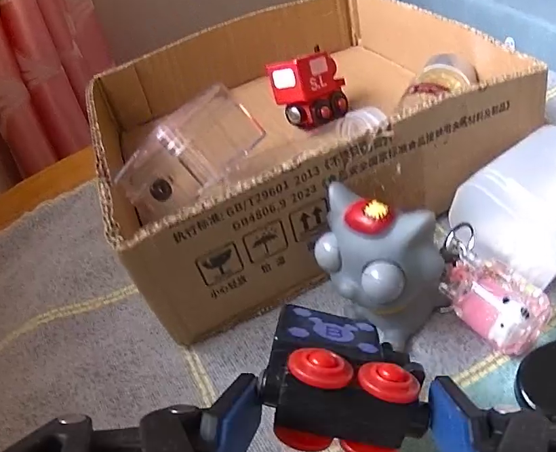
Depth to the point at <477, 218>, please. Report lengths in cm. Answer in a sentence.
The point at <477, 218> has a depth from the camera of 23.2 centimetres.
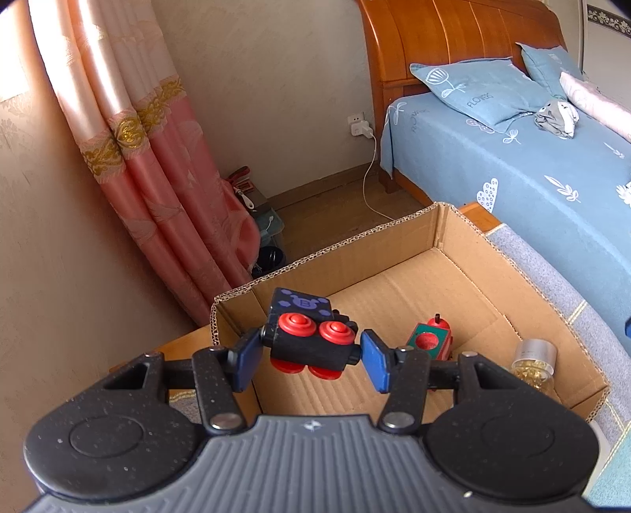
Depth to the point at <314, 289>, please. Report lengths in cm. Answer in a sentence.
The point at <314, 289> has a depth from the camera of 28.2 centimetres.
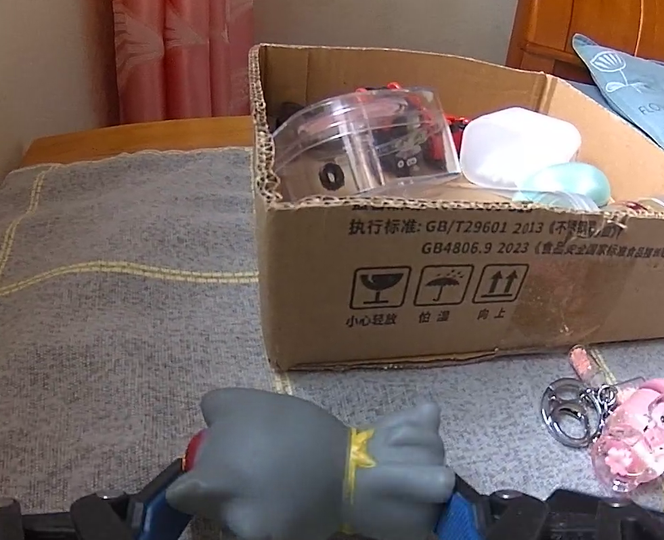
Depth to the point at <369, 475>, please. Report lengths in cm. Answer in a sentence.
The point at <369, 475> has a depth from the camera of 11.8 centimetres.
